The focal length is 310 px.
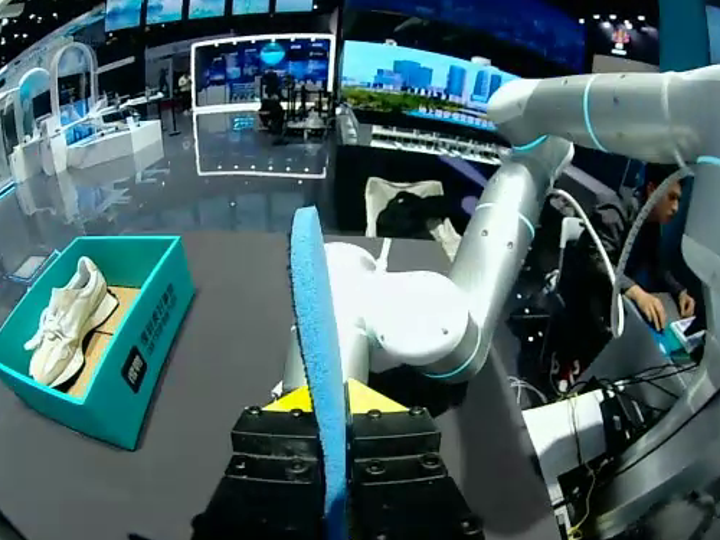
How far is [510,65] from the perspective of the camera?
5.764 feet

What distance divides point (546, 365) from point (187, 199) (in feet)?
11.78

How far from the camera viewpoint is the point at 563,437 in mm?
575

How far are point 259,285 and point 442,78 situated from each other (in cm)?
203.7

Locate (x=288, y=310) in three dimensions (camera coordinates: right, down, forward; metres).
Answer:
(-0.139, 0.079, 0.583)

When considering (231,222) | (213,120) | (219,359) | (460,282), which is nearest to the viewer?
(460,282)

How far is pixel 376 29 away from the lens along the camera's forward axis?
1.72 metres

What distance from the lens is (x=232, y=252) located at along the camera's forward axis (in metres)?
0.72

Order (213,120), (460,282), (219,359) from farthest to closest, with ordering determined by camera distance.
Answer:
(213,120) → (219,359) → (460,282)

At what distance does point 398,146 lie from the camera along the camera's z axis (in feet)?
6.99

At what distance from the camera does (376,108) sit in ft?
6.53

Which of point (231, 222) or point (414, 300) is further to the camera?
point (231, 222)

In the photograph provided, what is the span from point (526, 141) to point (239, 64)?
5.98 meters

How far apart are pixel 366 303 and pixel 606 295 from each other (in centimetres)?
112.3

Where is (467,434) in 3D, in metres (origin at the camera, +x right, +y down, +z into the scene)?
(0.166, 0.251, 0.399)

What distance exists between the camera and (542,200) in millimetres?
398

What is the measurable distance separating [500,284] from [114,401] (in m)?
0.52

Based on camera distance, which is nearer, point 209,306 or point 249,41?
point 209,306

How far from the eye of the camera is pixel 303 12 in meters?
3.94

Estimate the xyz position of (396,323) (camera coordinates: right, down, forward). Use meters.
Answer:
(0.037, 0.054, 0.304)

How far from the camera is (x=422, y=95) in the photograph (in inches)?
75.53

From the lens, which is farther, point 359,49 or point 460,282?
point 359,49

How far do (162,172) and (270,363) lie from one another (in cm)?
435.4
